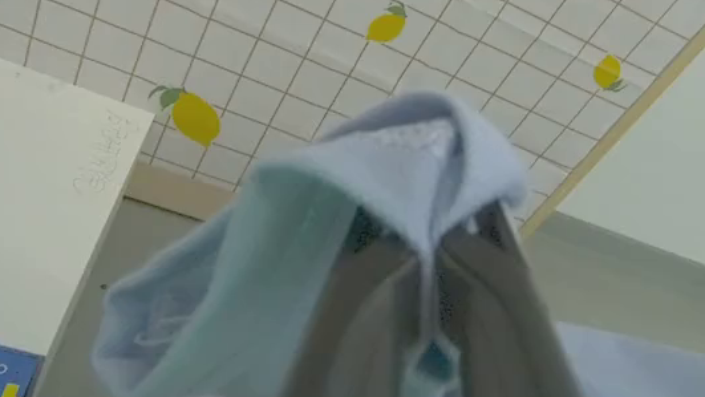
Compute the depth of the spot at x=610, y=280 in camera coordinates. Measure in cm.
113.4
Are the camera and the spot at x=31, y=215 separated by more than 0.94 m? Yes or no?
No.
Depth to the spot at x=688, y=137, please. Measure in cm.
95.4
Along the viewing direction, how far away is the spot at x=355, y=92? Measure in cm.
68.1
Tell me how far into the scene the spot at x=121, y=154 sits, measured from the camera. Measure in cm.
65.5
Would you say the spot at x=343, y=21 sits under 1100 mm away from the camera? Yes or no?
Yes.
